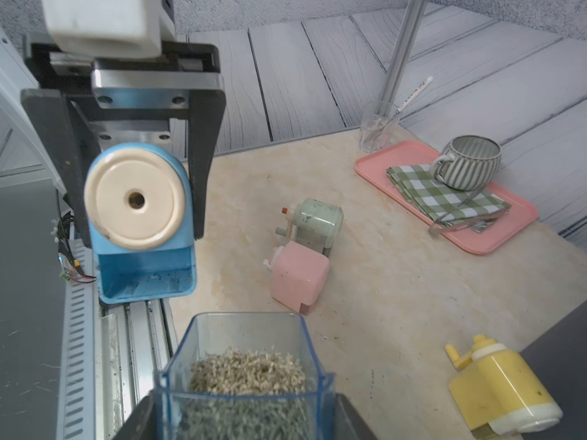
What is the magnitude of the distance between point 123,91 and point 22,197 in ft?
1.823

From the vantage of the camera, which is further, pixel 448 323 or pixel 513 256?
pixel 513 256

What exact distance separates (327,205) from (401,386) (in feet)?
0.770

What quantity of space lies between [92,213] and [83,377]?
0.963 ft

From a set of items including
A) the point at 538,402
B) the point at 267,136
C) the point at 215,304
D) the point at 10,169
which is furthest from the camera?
the point at 267,136

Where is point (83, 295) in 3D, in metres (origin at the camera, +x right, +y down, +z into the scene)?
(-0.304, 0.101, 0.367)

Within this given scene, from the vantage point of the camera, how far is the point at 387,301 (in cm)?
44.2

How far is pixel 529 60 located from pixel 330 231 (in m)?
0.502

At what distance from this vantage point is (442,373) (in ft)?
1.259

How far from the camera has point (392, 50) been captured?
2.670 ft

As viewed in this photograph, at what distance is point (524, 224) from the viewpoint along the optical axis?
59.1cm

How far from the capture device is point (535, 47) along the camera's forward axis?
2.007 ft

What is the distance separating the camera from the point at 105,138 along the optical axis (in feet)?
0.557

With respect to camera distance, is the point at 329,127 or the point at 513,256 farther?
the point at 329,127

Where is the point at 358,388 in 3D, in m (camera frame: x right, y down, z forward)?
(0.074, 0.189, 0.353)

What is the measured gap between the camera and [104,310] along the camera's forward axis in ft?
1.180

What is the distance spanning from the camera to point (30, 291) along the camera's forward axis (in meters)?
0.357

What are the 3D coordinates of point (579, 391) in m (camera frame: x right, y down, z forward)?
(0.249, 0.142, 0.293)

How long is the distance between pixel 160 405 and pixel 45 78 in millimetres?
154

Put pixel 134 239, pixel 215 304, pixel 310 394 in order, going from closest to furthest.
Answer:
pixel 310 394
pixel 134 239
pixel 215 304

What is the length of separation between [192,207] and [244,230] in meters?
0.342

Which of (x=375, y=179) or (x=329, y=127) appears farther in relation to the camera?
(x=329, y=127)

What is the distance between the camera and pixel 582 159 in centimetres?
58.1
